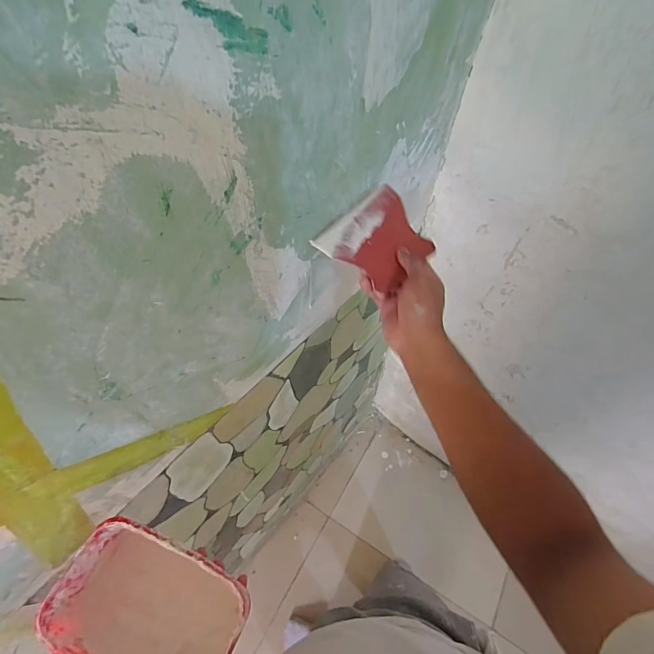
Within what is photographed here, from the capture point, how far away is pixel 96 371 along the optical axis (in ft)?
1.049

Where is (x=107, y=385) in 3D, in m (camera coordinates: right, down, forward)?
(-0.198, 0.053, 0.339)

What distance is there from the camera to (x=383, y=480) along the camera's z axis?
4.747ft

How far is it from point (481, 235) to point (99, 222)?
2.095 ft

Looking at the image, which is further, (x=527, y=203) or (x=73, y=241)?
(x=527, y=203)

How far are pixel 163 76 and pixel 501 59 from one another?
48.3 cm

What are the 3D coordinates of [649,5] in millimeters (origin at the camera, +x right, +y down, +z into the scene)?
(333, -332, 388)

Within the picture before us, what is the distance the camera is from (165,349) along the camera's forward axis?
0.373 m

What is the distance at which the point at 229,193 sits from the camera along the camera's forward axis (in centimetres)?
32.1

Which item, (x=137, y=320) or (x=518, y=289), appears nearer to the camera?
(x=137, y=320)

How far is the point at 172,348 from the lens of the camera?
381 mm

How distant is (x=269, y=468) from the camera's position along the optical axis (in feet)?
3.015

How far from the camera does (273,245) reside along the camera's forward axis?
0.414 meters

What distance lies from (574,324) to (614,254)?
0.181 meters

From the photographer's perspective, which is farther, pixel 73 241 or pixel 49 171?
pixel 73 241

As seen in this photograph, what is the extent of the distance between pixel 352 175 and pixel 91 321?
1.062 ft

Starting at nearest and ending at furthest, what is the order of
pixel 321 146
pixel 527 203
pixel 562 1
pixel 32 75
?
pixel 32 75 → pixel 321 146 → pixel 562 1 → pixel 527 203

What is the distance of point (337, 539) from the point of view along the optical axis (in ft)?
4.377

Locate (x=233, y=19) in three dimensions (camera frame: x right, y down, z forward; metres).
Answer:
(-0.059, -0.196, 0.239)

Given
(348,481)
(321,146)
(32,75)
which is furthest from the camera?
(348,481)

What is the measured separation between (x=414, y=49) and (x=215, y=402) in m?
0.489

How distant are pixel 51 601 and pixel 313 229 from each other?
1.426 ft

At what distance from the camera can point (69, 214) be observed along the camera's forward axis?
0.757 feet
